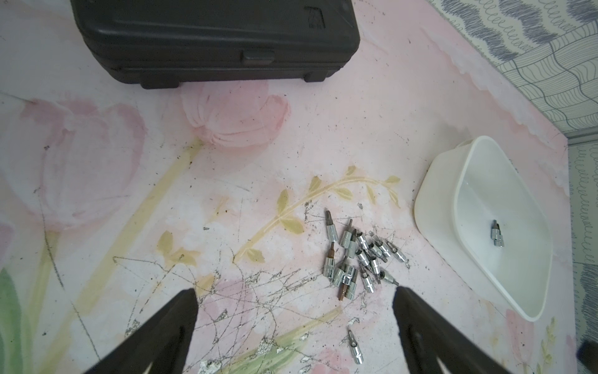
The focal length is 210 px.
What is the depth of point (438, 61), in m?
0.38
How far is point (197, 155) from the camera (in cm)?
20.0
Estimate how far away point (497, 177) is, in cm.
33.2
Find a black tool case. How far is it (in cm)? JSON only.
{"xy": [158, 43], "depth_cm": 14.3}
